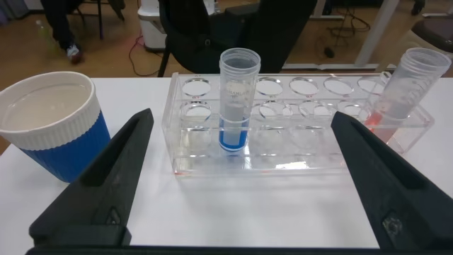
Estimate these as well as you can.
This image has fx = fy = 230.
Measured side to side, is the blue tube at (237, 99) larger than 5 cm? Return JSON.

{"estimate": false}

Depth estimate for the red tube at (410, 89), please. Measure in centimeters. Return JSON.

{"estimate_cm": 18.0}

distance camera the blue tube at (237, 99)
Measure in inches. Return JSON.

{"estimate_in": 6.9}

